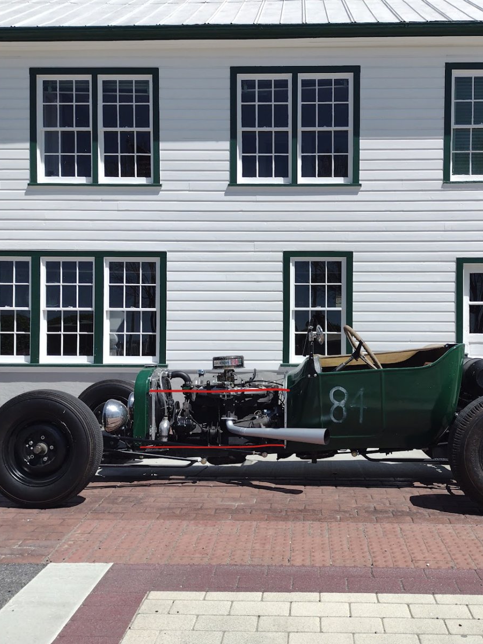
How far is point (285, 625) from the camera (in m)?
3.699
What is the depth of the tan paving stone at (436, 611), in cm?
388.3
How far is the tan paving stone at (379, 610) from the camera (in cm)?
388.1
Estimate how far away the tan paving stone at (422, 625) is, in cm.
369.9
